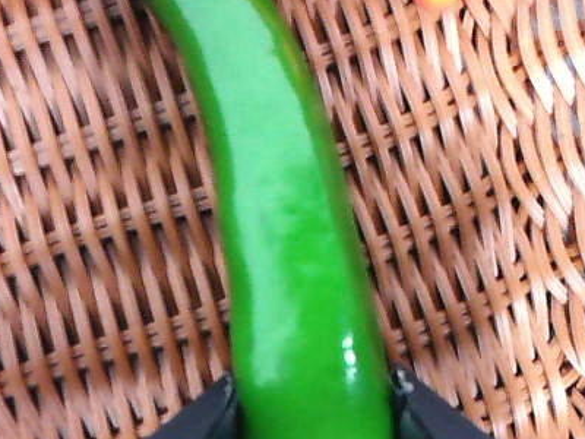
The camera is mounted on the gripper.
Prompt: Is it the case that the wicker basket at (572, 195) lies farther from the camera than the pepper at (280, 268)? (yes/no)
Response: Yes

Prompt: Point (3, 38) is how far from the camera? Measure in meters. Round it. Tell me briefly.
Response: 0.15m.

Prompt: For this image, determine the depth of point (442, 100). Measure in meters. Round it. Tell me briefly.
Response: Roughly 0.15m.

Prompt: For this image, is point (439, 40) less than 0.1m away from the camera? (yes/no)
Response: No

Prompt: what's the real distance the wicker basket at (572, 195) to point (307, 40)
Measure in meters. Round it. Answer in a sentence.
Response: The distance is about 0.07m.

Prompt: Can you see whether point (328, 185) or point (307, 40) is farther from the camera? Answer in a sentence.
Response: Point (307, 40), it's more distant.

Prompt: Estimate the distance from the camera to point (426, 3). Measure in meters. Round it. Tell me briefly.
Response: Around 0.14m.

